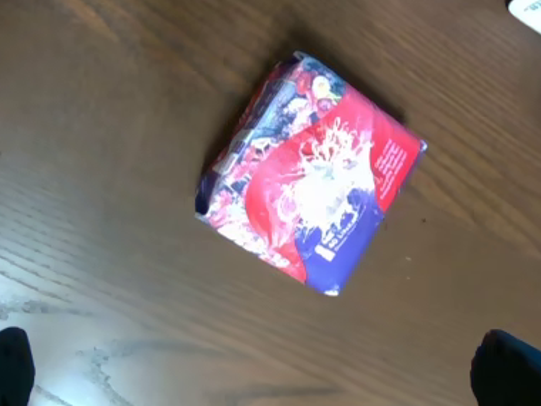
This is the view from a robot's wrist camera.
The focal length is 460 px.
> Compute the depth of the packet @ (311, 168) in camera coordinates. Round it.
around 30 cm
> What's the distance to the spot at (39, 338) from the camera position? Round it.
around 31 cm
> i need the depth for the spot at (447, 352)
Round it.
around 45 cm
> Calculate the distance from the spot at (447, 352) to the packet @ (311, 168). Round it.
around 26 cm
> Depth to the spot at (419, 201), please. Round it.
around 41 cm
